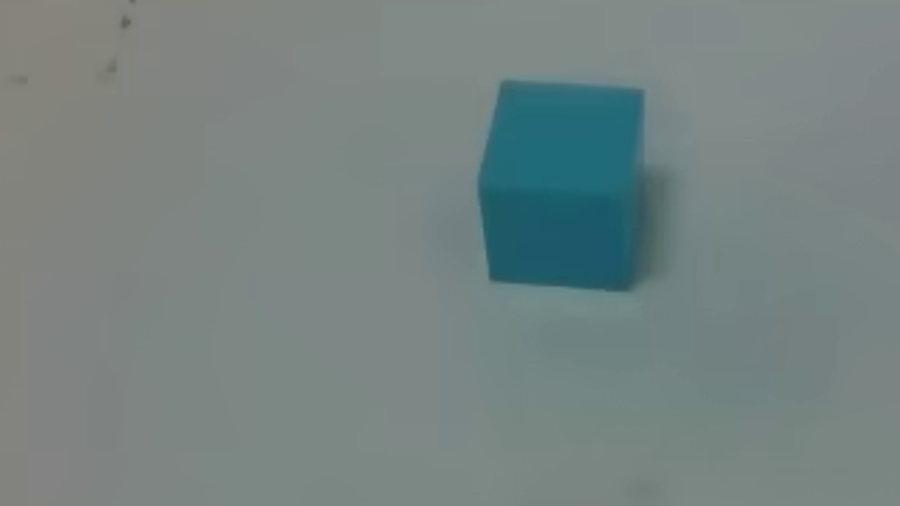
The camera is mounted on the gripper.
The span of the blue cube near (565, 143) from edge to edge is 43 mm.
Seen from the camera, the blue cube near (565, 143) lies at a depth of 455 mm.
